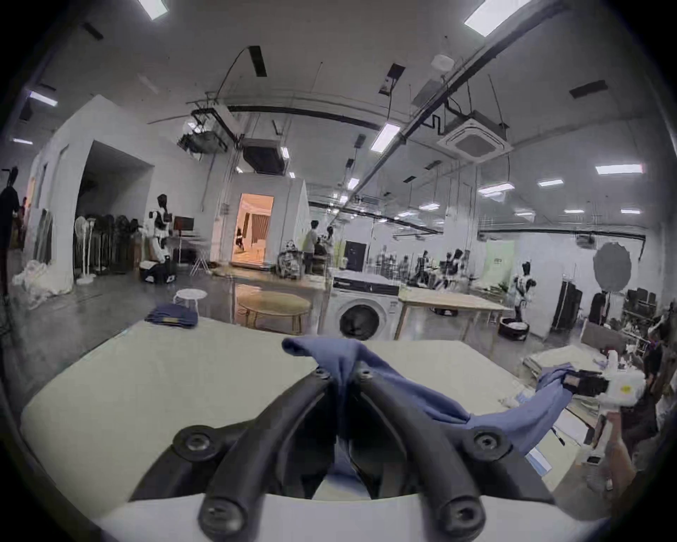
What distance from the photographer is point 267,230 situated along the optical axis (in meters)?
6.137

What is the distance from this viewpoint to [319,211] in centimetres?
850.2

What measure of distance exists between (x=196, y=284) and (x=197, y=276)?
2.054 ft

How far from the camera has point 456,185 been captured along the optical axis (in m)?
6.072

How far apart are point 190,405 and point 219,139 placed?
6.166 metres

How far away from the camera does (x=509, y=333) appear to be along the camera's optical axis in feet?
9.455

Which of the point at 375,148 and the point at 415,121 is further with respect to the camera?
the point at 375,148

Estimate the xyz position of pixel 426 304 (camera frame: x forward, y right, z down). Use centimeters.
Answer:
(171.8, 80.2, 30.0)

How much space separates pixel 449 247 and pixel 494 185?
114.32 inches

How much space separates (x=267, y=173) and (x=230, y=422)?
6815 millimetres

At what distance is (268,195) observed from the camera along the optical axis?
5.945 m

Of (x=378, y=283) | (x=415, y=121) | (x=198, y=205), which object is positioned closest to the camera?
(x=378, y=283)

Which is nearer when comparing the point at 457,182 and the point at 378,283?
the point at 378,283

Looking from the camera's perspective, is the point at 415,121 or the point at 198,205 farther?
the point at 198,205

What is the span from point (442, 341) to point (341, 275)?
95.7cm

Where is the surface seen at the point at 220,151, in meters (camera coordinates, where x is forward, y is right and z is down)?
(4.612, -3.526, -3.557)

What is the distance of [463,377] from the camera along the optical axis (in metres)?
0.799

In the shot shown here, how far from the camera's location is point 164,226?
2.628m

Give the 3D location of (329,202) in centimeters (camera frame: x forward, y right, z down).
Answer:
(861.4, -43.4, -310.1)

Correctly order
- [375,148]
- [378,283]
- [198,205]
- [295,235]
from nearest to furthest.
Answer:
[378,283]
[375,148]
[198,205]
[295,235]

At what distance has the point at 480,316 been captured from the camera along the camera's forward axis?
4004 mm

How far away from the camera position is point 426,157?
6.573 metres

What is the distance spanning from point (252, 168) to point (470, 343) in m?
7.115
